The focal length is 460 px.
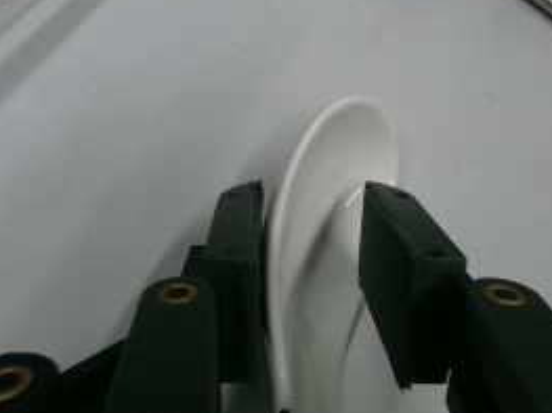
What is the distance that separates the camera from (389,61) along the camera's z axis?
0.477ft

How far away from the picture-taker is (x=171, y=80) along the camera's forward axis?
0.434 feet

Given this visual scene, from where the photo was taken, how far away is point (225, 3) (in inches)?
5.80

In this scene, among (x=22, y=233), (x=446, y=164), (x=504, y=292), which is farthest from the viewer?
(x=446, y=164)

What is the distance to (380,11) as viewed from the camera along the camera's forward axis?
0.154 m

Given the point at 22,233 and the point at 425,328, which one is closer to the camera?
the point at 425,328

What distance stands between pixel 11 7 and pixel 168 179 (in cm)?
7.7

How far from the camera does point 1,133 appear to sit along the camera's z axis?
0.119 meters

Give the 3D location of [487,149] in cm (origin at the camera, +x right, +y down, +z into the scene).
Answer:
(6.4, -1.7, 13.6)

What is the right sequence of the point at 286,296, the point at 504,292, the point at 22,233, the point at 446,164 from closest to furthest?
the point at 504,292, the point at 286,296, the point at 22,233, the point at 446,164

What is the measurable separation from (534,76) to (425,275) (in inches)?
4.61

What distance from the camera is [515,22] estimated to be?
0.525 feet

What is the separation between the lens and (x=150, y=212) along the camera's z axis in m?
0.115

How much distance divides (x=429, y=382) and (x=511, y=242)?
67 mm

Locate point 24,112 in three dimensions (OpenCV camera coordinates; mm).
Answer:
(-69, -26, 122)

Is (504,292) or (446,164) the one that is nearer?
(504,292)

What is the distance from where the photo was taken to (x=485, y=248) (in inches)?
4.84

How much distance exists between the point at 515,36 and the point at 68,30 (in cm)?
14.8

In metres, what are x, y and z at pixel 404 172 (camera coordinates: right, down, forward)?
(0.036, -0.009, 0.127)

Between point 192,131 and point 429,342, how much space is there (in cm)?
8.4

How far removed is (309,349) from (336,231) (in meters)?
0.026

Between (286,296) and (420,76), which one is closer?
(286,296)

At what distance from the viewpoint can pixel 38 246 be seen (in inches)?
4.27
